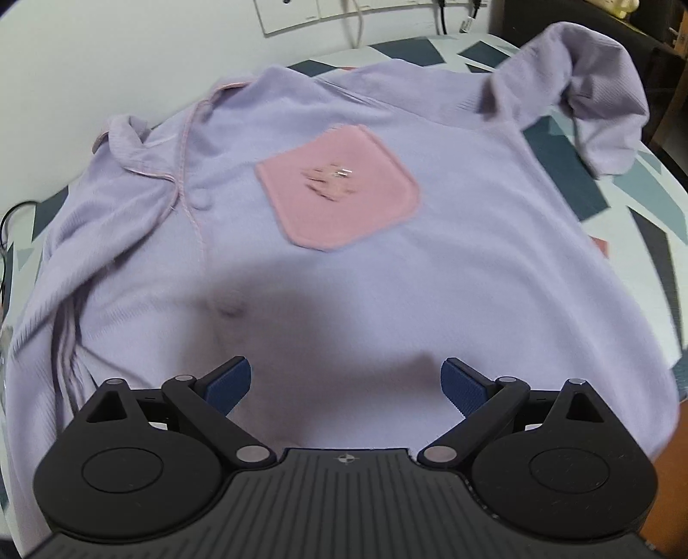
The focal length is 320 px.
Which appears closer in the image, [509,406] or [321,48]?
[509,406]

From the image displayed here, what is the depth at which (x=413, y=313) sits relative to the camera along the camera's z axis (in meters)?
0.187

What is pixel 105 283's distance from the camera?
23.0 centimetres

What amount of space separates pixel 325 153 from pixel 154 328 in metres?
0.194

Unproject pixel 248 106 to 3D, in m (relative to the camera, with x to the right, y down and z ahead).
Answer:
(-0.101, -0.186, 0.288)

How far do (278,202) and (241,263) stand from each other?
5.5 centimetres

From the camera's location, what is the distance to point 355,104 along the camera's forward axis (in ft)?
0.907

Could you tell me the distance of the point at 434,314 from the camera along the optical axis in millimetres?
184

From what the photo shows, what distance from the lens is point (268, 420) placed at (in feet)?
0.551

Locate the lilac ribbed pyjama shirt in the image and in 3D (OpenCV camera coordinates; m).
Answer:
(430, 301), at (0.051, 0.011, 0.188)

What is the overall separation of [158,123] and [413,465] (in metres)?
0.522

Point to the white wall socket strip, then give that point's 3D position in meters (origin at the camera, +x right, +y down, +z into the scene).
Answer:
(342, 9), at (-0.004, -0.399, 0.339)

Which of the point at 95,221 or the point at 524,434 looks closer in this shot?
the point at 524,434

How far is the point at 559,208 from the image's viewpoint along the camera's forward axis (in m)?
0.203

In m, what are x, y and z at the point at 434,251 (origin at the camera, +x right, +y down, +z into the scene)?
(0.058, -0.021, 0.203)

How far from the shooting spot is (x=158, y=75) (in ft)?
1.055

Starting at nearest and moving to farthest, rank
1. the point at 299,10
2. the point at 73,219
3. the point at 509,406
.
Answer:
the point at 509,406 → the point at 73,219 → the point at 299,10

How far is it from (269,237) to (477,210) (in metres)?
0.150

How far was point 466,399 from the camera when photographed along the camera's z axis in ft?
0.360
